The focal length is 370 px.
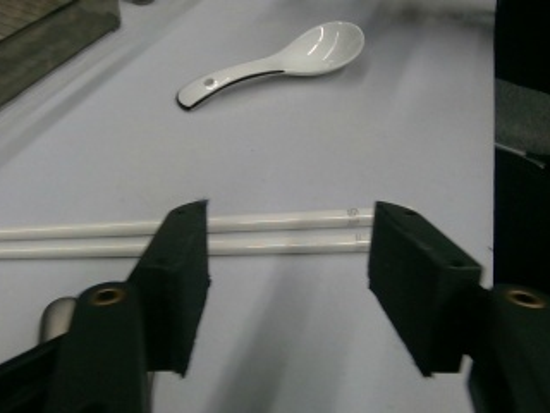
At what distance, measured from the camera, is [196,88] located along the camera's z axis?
0.220m

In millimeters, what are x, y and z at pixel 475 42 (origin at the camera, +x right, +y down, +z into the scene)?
(166, -137, 316)

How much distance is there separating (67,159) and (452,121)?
23.1 cm

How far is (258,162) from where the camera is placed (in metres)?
0.201

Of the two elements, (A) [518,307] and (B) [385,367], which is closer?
(A) [518,307]

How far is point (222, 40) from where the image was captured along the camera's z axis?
270 mm

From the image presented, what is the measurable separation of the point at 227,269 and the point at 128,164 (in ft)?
0.256

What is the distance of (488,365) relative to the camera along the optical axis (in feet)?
0.214

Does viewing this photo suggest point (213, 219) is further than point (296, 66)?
No

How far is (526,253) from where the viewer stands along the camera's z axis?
0.886 ft

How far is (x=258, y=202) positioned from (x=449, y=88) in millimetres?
176

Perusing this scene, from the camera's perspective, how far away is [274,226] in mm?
177

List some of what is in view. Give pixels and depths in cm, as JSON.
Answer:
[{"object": "chopsticks", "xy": [66, 238], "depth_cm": 15.8}]

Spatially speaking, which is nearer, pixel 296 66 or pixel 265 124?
pixel 265 124

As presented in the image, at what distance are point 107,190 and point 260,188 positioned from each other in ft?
0.245

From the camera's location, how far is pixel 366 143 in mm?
222

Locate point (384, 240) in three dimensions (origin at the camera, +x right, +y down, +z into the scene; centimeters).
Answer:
(2.7, 0.8, 9.4)

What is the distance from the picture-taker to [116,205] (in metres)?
0.171
